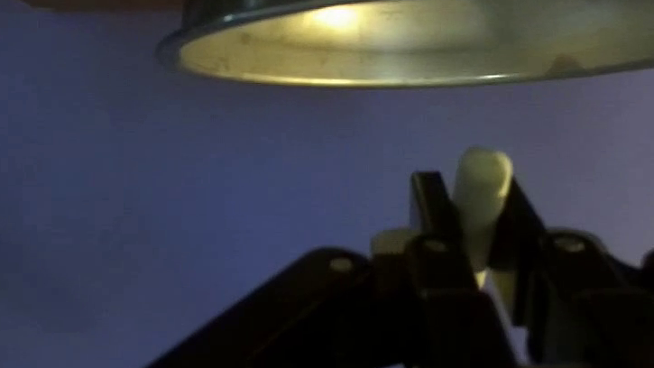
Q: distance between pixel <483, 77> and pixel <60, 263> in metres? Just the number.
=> 0.36
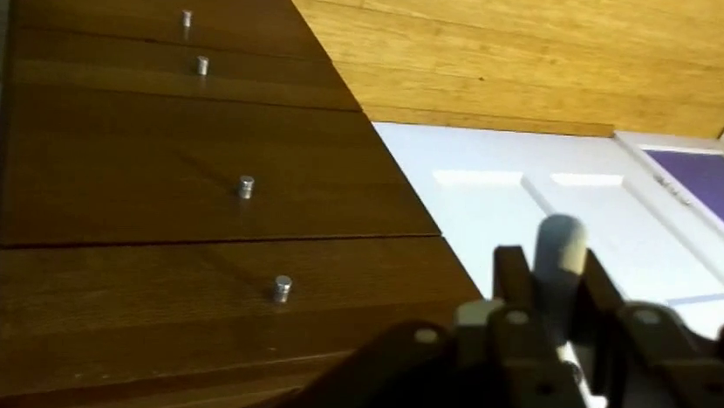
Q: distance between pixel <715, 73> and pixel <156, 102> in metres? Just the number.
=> 1.96
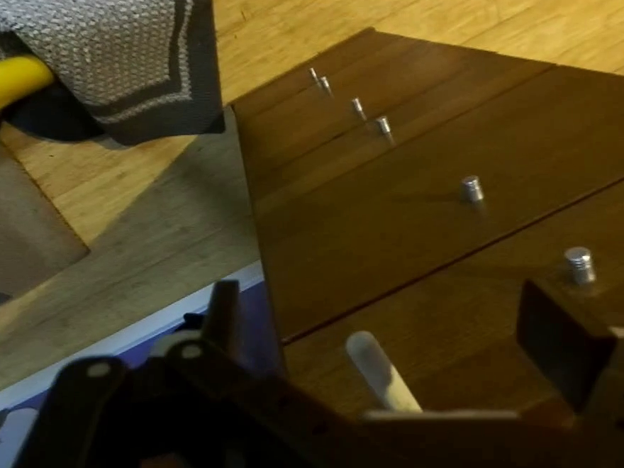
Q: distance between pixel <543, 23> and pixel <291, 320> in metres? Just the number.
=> 1.21
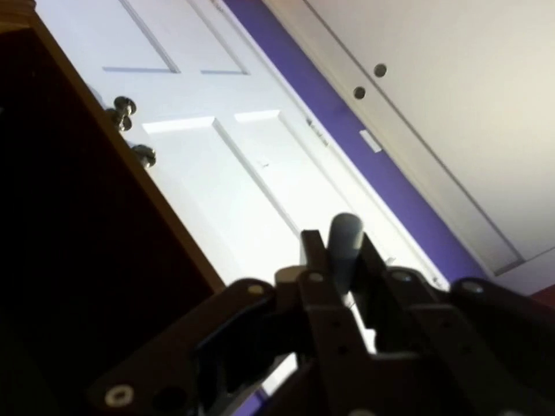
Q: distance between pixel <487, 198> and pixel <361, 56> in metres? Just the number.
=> 0.94
